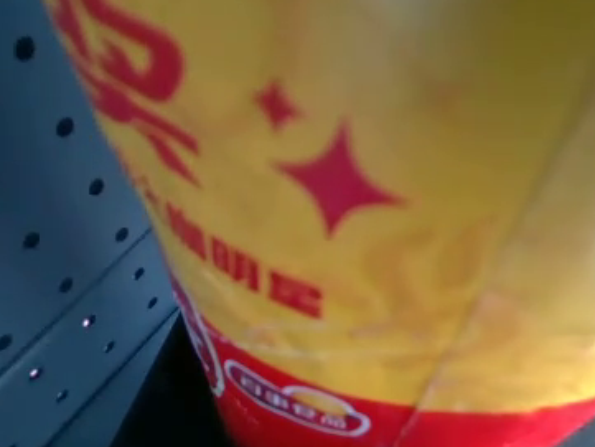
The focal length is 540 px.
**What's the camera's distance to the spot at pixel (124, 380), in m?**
0.228 m.

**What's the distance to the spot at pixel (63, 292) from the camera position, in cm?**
Its depth is about 17.7 cm.

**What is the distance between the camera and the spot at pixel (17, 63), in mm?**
About 130 mm.

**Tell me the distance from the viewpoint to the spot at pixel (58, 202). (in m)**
About 0.159 m from the camera.

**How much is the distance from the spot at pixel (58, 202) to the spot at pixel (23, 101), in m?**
Close to 0.033 m.

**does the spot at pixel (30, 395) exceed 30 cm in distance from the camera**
no

